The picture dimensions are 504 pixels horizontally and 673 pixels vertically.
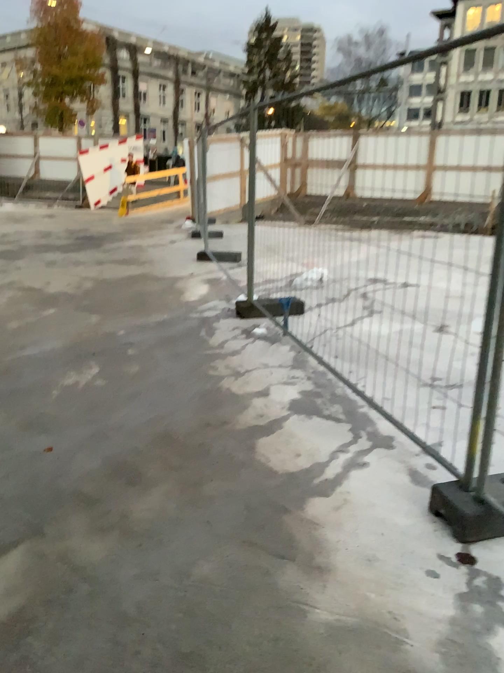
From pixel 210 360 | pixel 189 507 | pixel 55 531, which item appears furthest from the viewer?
pixel 210 360

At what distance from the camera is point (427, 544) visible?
224 cm

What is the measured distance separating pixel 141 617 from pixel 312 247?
8.95 feet

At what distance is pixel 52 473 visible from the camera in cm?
273

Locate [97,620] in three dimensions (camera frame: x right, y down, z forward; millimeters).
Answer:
(-513, 970, 1857)

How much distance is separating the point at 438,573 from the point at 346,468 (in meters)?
0.80

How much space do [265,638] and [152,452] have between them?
133cm

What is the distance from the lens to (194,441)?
3.07 meters

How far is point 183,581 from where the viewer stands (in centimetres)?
204

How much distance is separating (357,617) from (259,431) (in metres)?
1.42

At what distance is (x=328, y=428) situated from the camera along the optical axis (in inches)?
128

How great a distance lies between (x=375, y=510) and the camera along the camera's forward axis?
246 centimetres

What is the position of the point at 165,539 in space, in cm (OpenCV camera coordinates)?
(-35, 85, 226)

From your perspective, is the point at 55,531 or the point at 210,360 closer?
the point at 55,531

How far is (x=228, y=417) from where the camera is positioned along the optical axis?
3.35m

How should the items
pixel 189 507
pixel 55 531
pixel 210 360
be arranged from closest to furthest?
1. pixel 55 531
2. pixel 189 507
3. pixel 210 360

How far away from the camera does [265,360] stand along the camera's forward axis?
14.0 ft

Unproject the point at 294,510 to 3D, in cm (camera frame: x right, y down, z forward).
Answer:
(19, 80, 246)

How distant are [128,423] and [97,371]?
93cm

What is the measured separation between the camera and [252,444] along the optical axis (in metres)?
3.06

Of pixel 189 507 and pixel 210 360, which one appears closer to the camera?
pixel 189 507

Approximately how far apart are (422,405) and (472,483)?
1.14 meters
